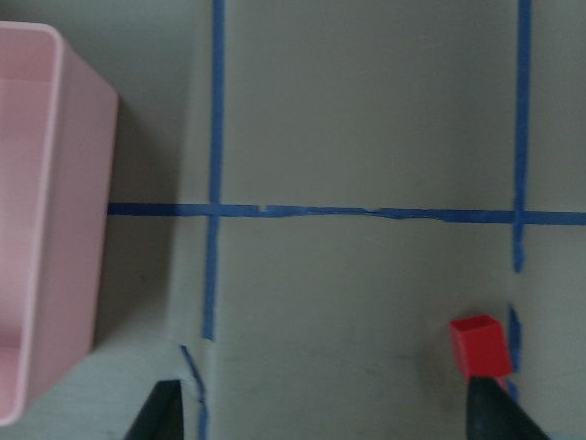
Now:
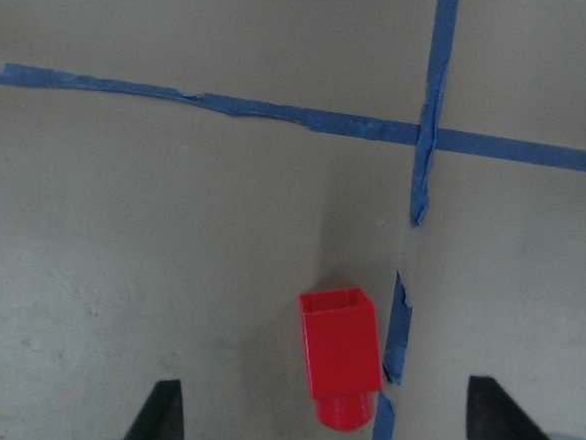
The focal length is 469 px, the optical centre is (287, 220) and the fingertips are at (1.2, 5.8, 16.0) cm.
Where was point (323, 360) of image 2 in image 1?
[474, 359]
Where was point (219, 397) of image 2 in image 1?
[405, 389]
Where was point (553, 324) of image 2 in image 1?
out of view
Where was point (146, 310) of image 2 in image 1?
[355, 339]
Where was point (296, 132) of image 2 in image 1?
[436, 224]
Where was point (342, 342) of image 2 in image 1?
[484, 348]
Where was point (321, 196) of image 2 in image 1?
[456, 260]
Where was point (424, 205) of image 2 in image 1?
[521, 259]
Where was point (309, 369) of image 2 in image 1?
[466, 365]
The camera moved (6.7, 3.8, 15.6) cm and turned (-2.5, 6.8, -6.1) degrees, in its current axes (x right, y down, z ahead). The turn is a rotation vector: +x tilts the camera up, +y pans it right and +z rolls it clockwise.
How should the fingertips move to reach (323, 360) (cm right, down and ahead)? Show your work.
Match in image 1: (474, 359)
Lens distortion: small
With the camera's turn undone = (474, 359) rotated by (2.5, -6.8, 6.1) degrees = (397, 348)
Shift in x = 397 - 323 = 74 px
Pixels from centre = 397 - 287 = 110 px
Depth = (focal length * move right - pixels from centre * move ahead) / shift = (469 * 6.7 - 110 * 15.6) / 74 = (3142.3 - 1716) / 74 = 1426.3 / 74 = 19.3 cm
Right of the camera = (x - centre x) * depth / focal length = (323 - 287) * 19.3 / 469 = 1.5 cm
Down from the camera = (y - centre y) * depth / focal length = (360 - 220) * 19.3 / 469 = 5.8 cm
Offset = (right, down, depth) - fingertips = (1.5, 5.8, 19.3) - (1.2, 5.8, 16.0) = (0.3, 0.0, 3.3) cm
Would closing now pinch that exact spot? no
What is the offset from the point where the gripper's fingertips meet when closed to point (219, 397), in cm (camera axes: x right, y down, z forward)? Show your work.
Match in image 1: (405, 389)
Lens distortion: small
With the camera's turn undone = (405, 389) rotated by (2.5, -6.8, 6.1) degrees = (329, 371)
Shift in x = 329 - 219 = 110 px
Pixels from centre = 329 - 287 = 42 px
Depth = (focal length * move right - pixels from centre * move ahead) / shift = (469 * 6.7 - 42 * 15.6) / 110 = (3142.3 - 655.2) / 110 = 2487.1 / 110 = 22.6 cm
Right of the camera = (x - centre x) * depth / focal length = (219 - 287) * 22.6 / 469 = -3.3 cm
Down from the camera = (y - centre y) * depth / focal length = (397 - 220) * 22.6 / 469 = 8.5 cm
Offset = (right, down, depth) - fingertips = (-3.3, 8.5, 22.6) - (1.2, 5.8, 16.0) = (-4.5, 2.7, 6.6) cm
Would closing now pinch that exact spot? no
